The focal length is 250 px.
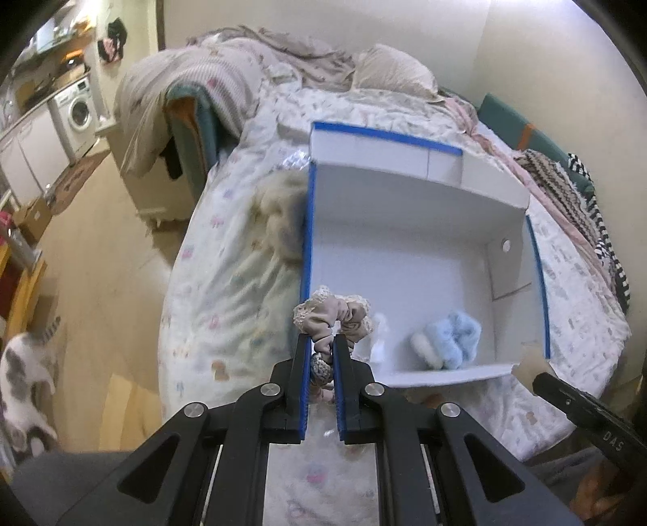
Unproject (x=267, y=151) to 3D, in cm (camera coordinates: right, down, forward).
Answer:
(-12.4, -28.7, 51.6)

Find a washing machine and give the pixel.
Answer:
[79, 111]

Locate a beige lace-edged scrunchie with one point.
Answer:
(334, 318)

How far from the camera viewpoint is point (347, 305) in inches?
5.51

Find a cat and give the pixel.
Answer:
(24, 376)

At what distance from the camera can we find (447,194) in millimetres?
285

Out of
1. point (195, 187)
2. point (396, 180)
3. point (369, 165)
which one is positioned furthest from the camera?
point (195, 187)

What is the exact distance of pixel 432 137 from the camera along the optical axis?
29.23 inches

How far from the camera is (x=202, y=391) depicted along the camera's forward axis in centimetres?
25.4

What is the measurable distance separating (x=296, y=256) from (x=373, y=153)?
27.9cm

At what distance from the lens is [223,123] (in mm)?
462

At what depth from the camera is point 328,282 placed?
1.127 ft

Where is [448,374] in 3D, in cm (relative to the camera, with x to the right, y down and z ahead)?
(14.3, 11.1, 23.8)

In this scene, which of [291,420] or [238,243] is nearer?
[291,420]

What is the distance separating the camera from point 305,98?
31.06 inches

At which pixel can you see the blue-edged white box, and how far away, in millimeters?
(404, 251), 369 millimeters

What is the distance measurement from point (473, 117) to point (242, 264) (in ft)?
4.24

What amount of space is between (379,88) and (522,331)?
1101 mm

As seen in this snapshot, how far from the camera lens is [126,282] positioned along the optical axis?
0.84 metres

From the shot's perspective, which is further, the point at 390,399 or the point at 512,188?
the point at 512,188

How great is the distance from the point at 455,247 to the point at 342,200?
0.22 metres

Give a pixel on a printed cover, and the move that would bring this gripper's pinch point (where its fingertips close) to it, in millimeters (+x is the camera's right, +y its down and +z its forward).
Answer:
(227, 283), offset (-134, -23, 210)
